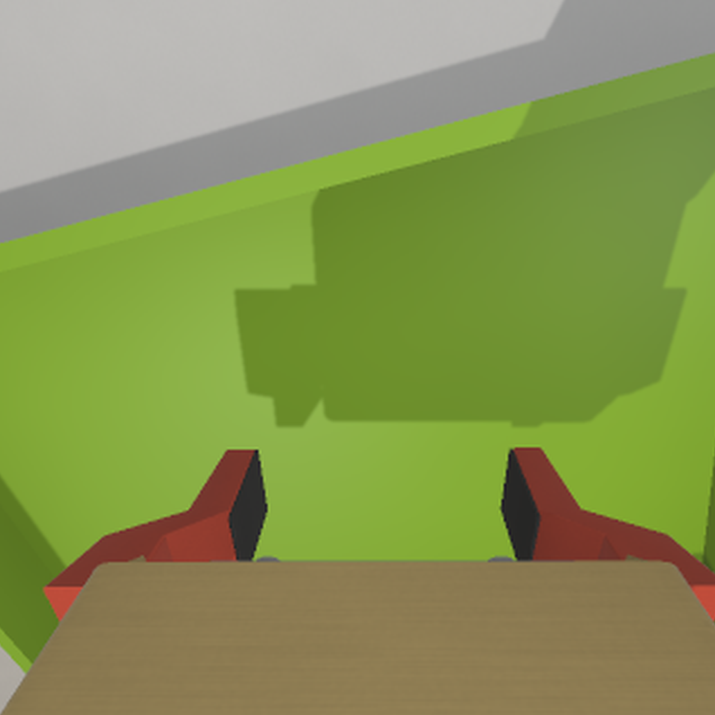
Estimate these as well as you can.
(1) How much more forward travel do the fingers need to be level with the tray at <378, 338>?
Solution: roughly 1.1 inches
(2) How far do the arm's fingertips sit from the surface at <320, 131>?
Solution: roughly 3.3 inches
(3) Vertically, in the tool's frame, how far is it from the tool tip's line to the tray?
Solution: up by 1.1 inches
